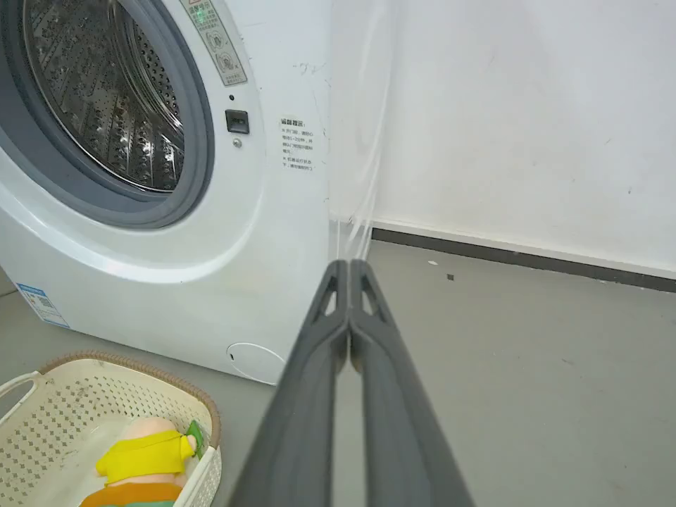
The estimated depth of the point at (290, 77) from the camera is 28.2 centimeters.
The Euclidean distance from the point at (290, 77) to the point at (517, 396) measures 65.8 centimeters.
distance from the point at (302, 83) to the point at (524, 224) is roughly 74.7 centimeters
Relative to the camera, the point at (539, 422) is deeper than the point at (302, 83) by 31.6 centimeters.
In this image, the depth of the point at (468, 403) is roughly 62.7 centimeters.
